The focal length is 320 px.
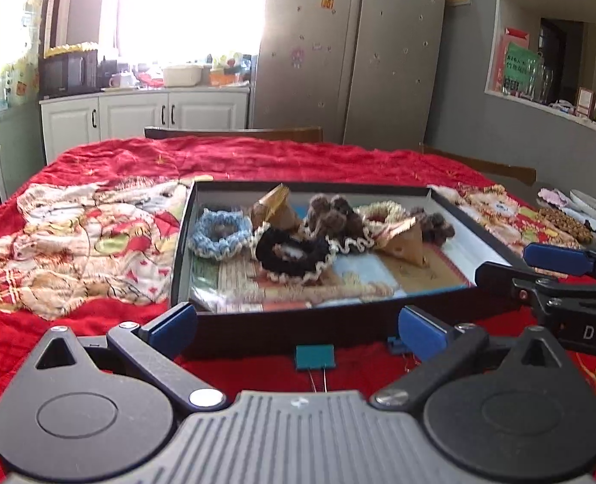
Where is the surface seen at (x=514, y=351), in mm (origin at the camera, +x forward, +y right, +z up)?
(72, 61, -32)

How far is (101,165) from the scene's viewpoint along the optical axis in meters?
0.466

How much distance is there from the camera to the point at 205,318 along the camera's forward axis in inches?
6.93

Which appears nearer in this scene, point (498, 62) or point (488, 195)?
point (488, 195)

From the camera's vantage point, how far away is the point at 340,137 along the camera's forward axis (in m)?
1.489

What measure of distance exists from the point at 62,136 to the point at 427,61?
215.0 cm

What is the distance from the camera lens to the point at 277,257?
26.8 centimetres

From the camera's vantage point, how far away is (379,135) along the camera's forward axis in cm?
150.9

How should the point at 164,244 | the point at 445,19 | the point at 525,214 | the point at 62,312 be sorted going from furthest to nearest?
the point at 445,19, the point at 525,214, the point at 164,244, the point at 62,312

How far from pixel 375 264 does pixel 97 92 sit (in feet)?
6.275

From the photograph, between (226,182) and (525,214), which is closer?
(226,182)

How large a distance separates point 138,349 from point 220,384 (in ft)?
0.376

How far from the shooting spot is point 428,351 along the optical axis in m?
0.106

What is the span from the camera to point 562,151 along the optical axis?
81.0 centimetres

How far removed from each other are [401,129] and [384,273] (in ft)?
4.713

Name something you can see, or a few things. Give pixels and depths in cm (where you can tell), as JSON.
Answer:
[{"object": "cream hair tie", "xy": [380, 211]}, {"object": "black hair tie", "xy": [294, 252]}, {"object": "blue clip", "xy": [395, 344]}, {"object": "small teal clip", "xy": [315, 357], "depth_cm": 20.0}, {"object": "red cloth", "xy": [13, 325]}, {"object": "blue hair tie", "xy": [217, 231]}]

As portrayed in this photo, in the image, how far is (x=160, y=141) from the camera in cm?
57.3

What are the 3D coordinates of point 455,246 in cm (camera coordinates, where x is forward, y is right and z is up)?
(35.2, 18.9, -0.6)
